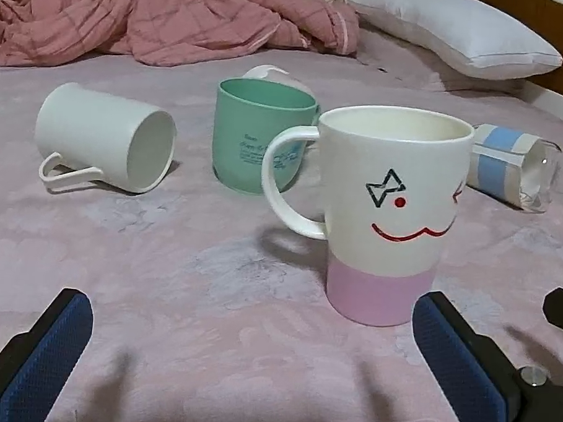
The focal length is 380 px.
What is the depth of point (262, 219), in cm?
28.5
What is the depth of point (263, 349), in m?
0.171
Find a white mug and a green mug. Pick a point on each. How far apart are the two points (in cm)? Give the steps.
White mug: at (394, 167), depth ≈ 15.0 cm
Green mug: at (256, 111), depth ≈ 29.8 cm
Difference across the image ≈ 7.4 cm
Depth difference = 29.8 - 15.0 = 14.8 cm
Straight-line distance = sqrt(difference across the image^2 + depth difference^2) = sqrt(7.4^2 + 14.8^2) = 16.5 cm
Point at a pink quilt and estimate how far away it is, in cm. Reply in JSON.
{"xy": [53, 13], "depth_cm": 80.8}
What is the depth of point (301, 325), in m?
0.186
